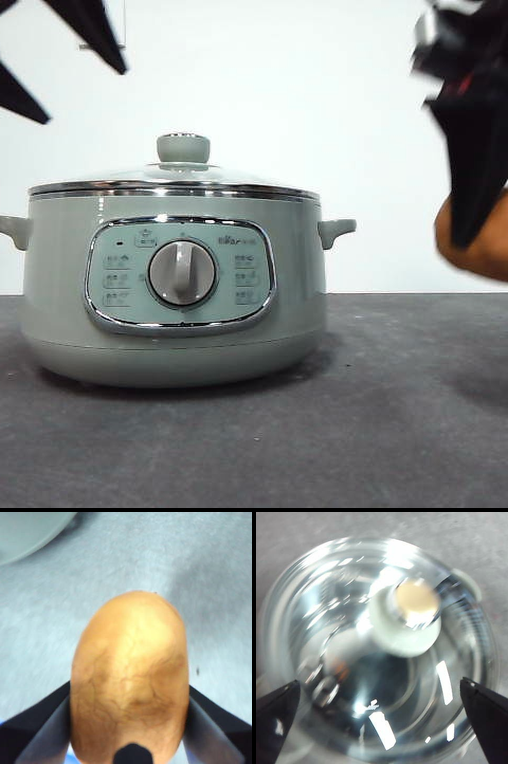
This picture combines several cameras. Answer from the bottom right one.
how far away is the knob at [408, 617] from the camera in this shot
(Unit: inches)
7.3 inches
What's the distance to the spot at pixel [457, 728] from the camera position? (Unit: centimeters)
22.4 centimeters
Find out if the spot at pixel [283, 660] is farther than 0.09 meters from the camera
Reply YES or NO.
YES
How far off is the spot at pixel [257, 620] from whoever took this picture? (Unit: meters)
0.357 meters
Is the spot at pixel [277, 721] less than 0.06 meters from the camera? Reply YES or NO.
NO
